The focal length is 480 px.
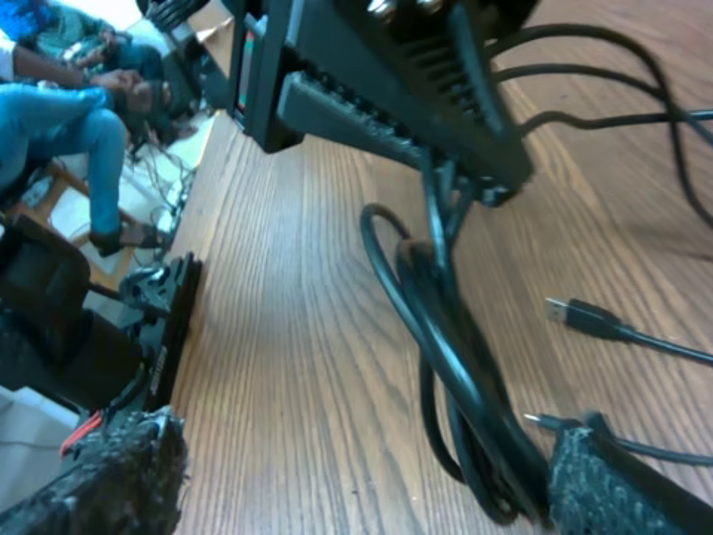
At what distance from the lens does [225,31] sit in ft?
2.484

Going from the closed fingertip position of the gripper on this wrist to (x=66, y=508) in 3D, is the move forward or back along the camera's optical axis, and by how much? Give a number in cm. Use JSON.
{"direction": "back", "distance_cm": 3.4}

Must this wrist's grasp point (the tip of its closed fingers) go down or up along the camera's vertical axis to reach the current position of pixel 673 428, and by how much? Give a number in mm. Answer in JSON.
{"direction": "down", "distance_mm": 41}

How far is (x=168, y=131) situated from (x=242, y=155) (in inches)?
124.44

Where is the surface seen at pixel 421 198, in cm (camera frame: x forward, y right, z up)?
(42.1, 5.7, 6.1)

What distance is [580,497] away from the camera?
0.084 m

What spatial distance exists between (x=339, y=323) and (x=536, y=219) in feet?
0.540

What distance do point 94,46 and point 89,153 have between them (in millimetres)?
1886

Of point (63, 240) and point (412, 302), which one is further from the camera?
point (63, 240)

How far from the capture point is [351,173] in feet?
1.655

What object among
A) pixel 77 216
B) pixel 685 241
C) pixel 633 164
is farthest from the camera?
pixel 77 216

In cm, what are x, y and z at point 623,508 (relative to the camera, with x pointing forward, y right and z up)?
(7.0, 4.0, -3.6)

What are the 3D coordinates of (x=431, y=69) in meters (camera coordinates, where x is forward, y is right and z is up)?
(0.145, 0.023, 0.060)

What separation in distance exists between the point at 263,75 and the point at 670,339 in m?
0.237

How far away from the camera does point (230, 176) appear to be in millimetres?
643

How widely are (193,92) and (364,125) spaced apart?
3.779m

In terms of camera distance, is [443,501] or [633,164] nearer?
[443,501]

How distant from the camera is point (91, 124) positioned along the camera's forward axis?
1.735 meters

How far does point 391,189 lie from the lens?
0.450 m

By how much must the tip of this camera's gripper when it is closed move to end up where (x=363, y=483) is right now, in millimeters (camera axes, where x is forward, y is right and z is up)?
(181, 1, -90)

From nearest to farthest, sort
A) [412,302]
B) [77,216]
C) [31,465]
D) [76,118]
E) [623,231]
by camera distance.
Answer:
[412,302] < [623,231] < [76,118] < [31,465] < [77,216]

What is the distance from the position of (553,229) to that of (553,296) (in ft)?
0.189

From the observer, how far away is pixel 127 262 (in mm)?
2135

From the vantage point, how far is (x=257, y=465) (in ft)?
1.051

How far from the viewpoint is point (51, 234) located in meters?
0.339

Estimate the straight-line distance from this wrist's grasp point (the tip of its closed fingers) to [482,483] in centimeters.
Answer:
4.4

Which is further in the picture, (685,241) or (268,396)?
(268,396)
